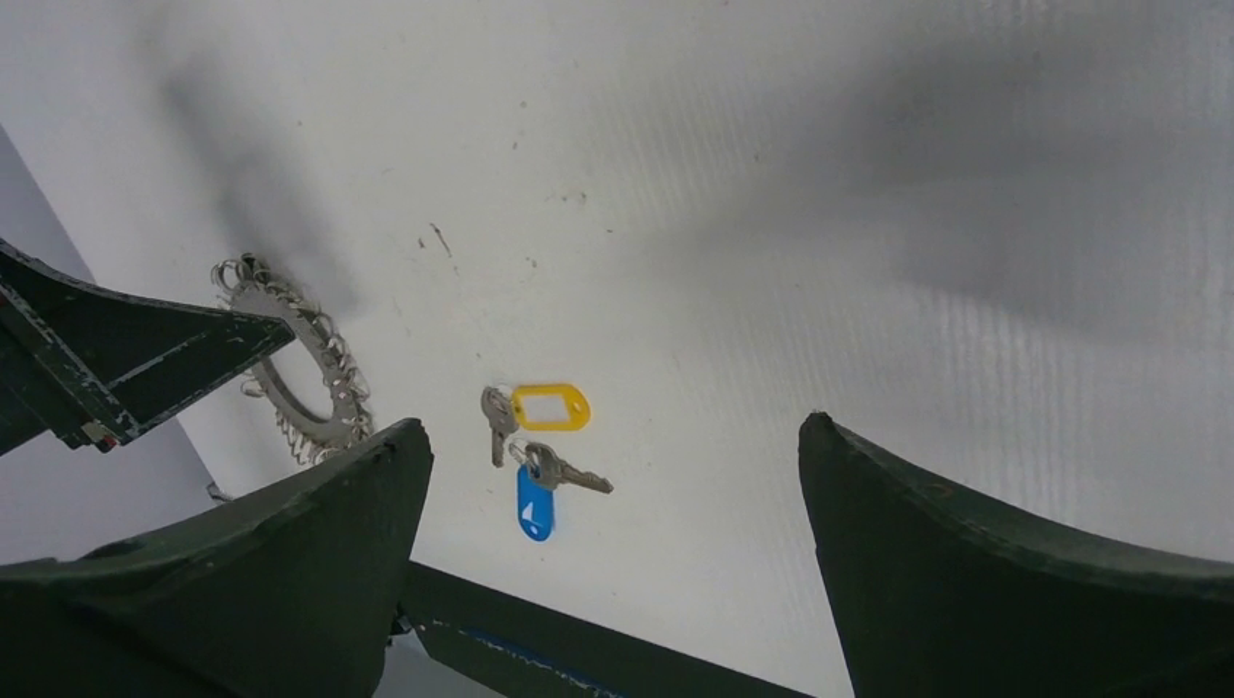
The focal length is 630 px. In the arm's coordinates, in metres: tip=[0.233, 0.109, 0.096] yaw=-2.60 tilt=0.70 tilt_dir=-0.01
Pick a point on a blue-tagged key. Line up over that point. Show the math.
Blue-tagged key: pixel (533, 495)
Going straight down, the gripper lands at: (738, 306)
Offset right in the image ≈ -0.103 m
Offset up in the image ≈ -0.141 m
Image right, in the arm's axes = (cos(yaw), sin(yaw)) = (cos(-2.60), sin(-2.60)) = (-0.857, -0.516)
Image up, in the arm's axes = (-sin(yaw), cos(yaw)) = (0.516, -0.857)
Move = offset right × image right + offset up × image up = -0.103 × (-0.857, -0.516) + (-0.141) × (0.516, -0.857) = (0.016, 0.174) m
Goal = tip + move = (0.233, 0.109) + (0.016, 0.174) = (0.249, 0.283) m
Distance to move = √(0.016² + 0.174²) = 0.175 m
Lined up before moving (within 0.02 m)? 0.175 ≥ 0.02, so no
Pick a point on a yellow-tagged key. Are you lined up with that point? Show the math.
Yellow-tagged key: pixel (550, 406)
Going straight down, the gripper lands at: (738, 306)
Offset right in the image ≈ -0.088 m
Offset up in the image ≈ -0.079 m
Image right, in the arm's axes = (cos(yaw), sin(yaw)) = (cos(-2.60), sin(-2.60)) = (-0.857, -0.516)
Image up, in the arm's axes = (-sin(yaw), cos(yaw)) = (0.516, -0.857)
Move = offset right × image right + offset up × image up = -0.088 × (-0.857, -0.516) + (-0.079) × (0.516, -0.857) = (0.035, 0.113) m
Goal = tip + move = (0.233, 0.109) + (0.035, 0.113) = (0.268, 0.222) m
Distance to move = √(0.035² + 0.113²) = 0.118 m
Lined up (within 0.02 m)? 0.118 ≥ 0.02, so no
